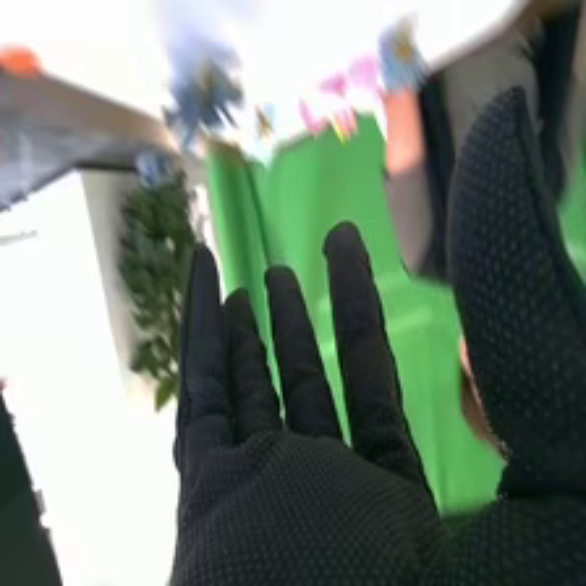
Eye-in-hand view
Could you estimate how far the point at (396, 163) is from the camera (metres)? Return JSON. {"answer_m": 0.756}
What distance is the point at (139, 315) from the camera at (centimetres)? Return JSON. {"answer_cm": 294.3}
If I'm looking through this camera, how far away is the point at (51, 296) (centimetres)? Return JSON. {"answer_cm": 276.0}
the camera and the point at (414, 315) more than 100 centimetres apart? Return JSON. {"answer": true}
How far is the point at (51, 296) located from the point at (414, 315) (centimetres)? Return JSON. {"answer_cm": 318.1}
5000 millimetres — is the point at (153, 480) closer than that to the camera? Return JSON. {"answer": true}
